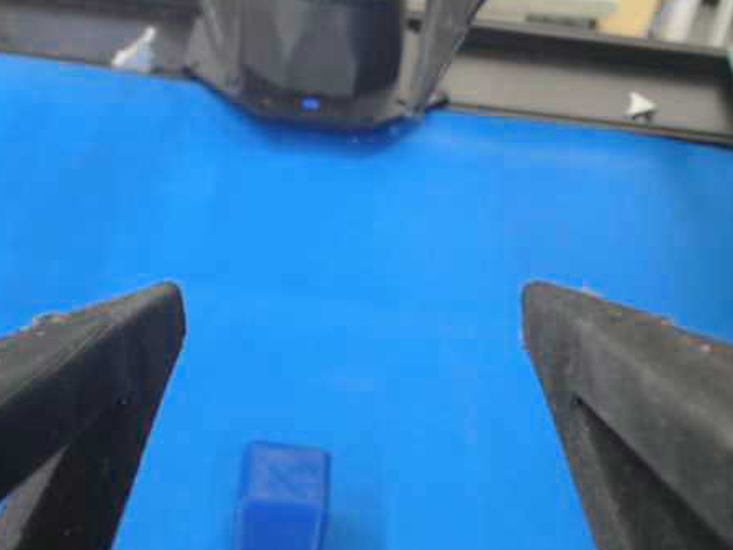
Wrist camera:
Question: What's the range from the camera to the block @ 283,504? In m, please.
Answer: I'd estimate 0.440 m.

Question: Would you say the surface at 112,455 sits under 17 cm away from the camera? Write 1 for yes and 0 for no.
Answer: 1

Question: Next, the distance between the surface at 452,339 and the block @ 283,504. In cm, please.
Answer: Roughly 19.6 cm in a straight line.

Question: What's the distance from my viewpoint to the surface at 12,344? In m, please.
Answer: Roughly 0.117 m.

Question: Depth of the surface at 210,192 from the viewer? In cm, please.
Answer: Estimated at 68.5 cm.

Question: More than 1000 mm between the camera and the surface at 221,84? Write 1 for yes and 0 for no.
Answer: 0

